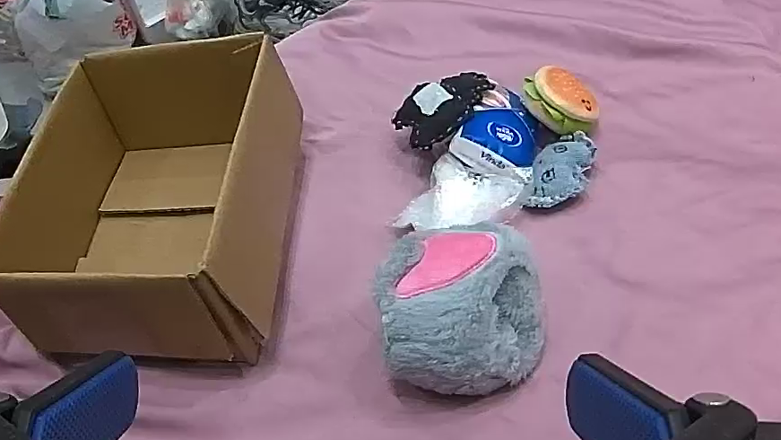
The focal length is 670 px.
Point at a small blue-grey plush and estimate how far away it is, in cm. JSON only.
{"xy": [560, 171], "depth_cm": 39.8}
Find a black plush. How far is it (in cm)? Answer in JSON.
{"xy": [446, 115], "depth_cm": 41.8}
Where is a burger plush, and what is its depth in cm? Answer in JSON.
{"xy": [562, 99], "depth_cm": 41.4}
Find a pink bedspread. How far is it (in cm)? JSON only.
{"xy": [735, 144], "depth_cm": 39.6}
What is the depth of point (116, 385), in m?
0.119
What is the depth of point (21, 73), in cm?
151.5
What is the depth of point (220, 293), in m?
0.322
